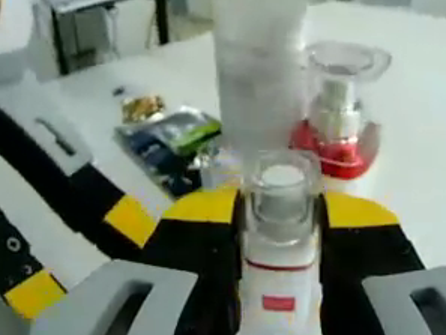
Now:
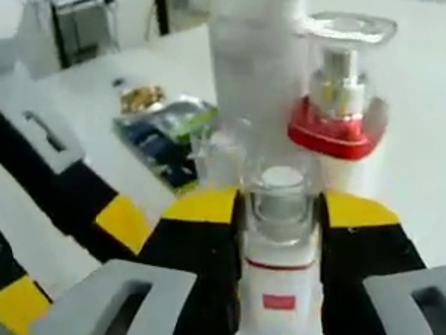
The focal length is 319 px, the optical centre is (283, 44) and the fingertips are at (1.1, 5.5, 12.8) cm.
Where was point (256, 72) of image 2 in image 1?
[257, 96]
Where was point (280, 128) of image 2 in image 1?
[280, 147]
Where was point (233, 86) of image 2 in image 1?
[236, 107]
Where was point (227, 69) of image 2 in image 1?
[231, 91]
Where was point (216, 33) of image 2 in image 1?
[222, 58]
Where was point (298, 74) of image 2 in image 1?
[298, 98]
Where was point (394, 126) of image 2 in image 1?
[387, 147]
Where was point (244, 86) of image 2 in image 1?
[246, 107]
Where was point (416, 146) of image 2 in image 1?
[410, 162]
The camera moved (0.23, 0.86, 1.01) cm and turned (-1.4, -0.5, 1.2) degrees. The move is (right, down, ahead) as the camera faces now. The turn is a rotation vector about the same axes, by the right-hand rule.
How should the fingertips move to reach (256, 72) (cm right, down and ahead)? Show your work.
Match in image 1: (257, 96)
Lens distortion: small
With the camera's turn undone = (257, 96) rotated by (1.4, 0.5, -1.2) degrees = (261, 88)
Parallax in y = 88 - 72 = 16 px
Pixels from centre = 88 - 44 = 44 px
Depth = (focal length * move down - pixels from centre * move ahead) / parallax = (319 * 0.86 - 44 * 1.01) / 16 = (274.34 - 44.44) / 16 = 229.9 / 16 = 14.4 cm
Right of the camera = (x - centre x) * depth / focal length = (256 - 283) * 14.4 / 319 = -1.2 cm
Down from the camera = (y - centre y) * depth / focal length = (72 - 44) * 14.4 / 319 = 1.3 cm
From the fingertips = (right, down, depth) - fingertips = (-1.2, 1.3, 14.4) - (1.1, 5.5, 12.8) = (-2.3, -4.2, 1.6) cm
If I closed now, would that point be between the fingertips? no
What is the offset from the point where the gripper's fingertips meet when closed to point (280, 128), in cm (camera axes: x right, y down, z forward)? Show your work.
Match in image 1: (280, 147)
Lens distortion: too large to triangulate
Depth by eye ≈ 14.2 cm
Right of the camera = (x - centre x) * depth / focal length = (280 - 283) * 14.2 / 319 = -0.1 cm
Down from the camera = (y - centre y) * depth / focal length = (128 - 44) * 14.2 / 319 = 3.7 cm
From the fingertips = (right, down, depth) - fingertips = (-0.1, 3.7, 14.2) - (1.1, 5.5, 12.8) = (-1.2, -1.8, 1.4) cm
If I closed now, would that point be between the fingertips? maybe
